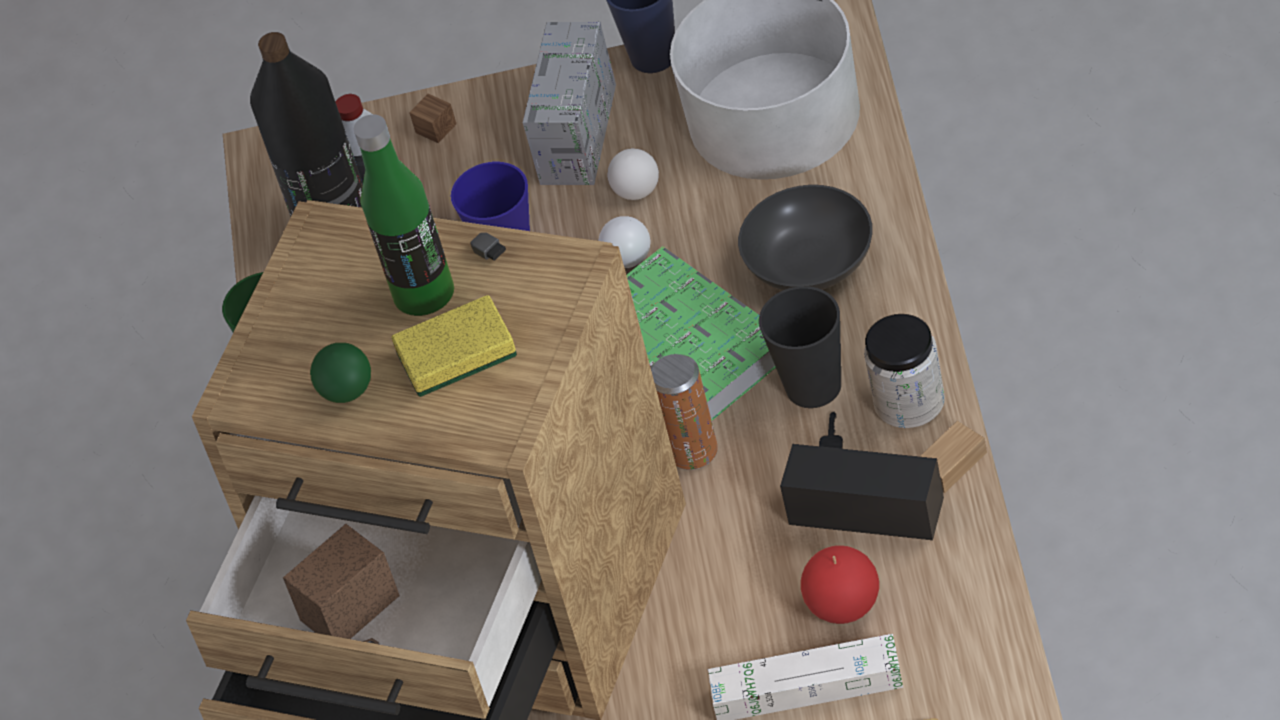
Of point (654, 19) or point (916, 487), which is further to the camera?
point (654, 19)

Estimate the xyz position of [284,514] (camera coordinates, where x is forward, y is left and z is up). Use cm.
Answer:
(362.6, 34.8, -15.1)

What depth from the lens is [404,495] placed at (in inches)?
135.59

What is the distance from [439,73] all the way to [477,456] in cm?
200.7

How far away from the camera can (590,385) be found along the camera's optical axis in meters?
3.506

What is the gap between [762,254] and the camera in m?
4.018

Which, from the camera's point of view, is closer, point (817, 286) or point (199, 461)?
point (817, 286)

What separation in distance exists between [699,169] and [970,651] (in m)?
0.740

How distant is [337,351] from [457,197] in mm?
673

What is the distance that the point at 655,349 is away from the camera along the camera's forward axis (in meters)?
3.930

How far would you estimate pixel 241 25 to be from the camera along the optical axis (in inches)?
215.06

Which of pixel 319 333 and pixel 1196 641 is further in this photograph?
pixel 1196 641

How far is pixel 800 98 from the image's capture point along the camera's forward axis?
158.07 inches

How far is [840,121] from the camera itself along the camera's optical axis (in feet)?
13.410

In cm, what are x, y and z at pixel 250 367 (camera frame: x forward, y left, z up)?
(350.7, 36.9, -0.7)

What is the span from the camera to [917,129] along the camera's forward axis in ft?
16.728

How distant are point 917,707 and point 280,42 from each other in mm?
987
